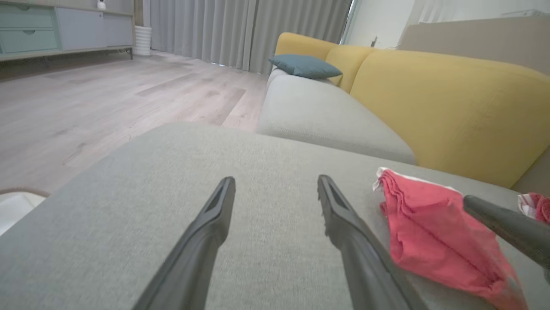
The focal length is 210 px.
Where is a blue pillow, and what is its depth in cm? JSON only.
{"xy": [302, 66], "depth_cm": 163.6}
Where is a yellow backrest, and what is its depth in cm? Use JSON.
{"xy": [462, 106], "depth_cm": 62.8}
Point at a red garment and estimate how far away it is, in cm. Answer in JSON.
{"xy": [444, 246], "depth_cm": 22.2}
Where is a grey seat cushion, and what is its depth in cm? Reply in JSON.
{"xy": [84, 250], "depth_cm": 19.2}
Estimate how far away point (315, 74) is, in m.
1.653
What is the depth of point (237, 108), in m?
1.762
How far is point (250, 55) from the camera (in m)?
3.482
